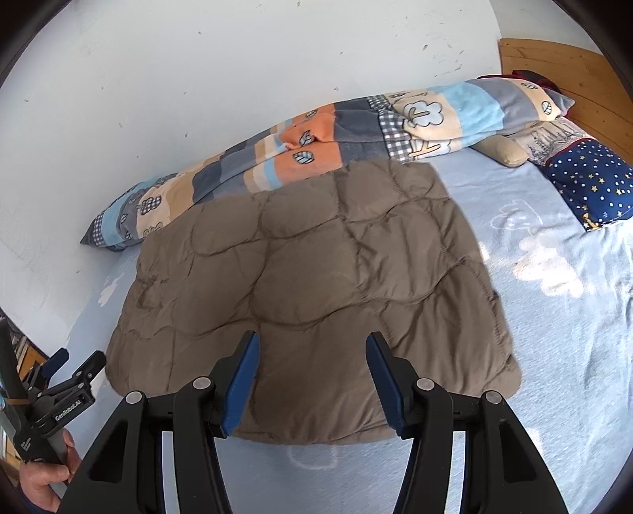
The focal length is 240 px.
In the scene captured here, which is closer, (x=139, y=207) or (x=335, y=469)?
(x=335, y=469)

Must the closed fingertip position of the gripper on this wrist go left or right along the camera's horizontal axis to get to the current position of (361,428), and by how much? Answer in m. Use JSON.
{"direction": "right", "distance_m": 0.034}

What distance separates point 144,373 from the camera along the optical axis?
18.3 centimetres

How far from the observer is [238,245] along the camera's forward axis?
25.7cm

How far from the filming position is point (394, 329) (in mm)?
176

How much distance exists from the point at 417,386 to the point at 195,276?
0.787 feet

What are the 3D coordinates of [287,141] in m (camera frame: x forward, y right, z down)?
(0.599, -0.068, -0.360)

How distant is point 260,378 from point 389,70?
3.671 feet

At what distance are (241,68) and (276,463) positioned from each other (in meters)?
1.22

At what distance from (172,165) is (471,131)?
131.4 cm

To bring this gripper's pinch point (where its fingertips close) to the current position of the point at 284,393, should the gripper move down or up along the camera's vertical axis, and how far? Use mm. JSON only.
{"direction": "down", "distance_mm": 51}

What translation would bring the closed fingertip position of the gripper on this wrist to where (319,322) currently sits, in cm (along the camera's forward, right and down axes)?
(5.7, 0.5, 0.2)

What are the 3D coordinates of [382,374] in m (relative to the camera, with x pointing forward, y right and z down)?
(0.082, 0.026, 0.038)

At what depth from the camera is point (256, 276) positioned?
22.5 cm

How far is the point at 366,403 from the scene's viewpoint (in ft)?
0.48

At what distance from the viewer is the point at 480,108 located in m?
0.37

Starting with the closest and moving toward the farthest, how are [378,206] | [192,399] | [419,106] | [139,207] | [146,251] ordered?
[192,399]
[378,206]
[146,251]
[419,106]
[139,207]

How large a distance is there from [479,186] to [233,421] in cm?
55.4

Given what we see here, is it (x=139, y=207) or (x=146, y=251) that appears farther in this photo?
(x=139, y=207)

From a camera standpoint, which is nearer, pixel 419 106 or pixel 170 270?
pixel 170 270

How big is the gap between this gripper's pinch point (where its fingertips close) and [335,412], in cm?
6.4

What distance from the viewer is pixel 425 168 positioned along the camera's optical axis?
267 mm

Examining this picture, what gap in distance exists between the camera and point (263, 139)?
65.0 cm

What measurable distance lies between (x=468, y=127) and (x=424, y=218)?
423 millimetres

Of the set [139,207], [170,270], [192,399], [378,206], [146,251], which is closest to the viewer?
[192,399]

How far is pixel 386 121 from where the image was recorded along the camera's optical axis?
0.49 meters

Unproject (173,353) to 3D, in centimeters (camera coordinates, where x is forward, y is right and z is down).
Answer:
(19.6, -13.3, 7.8)
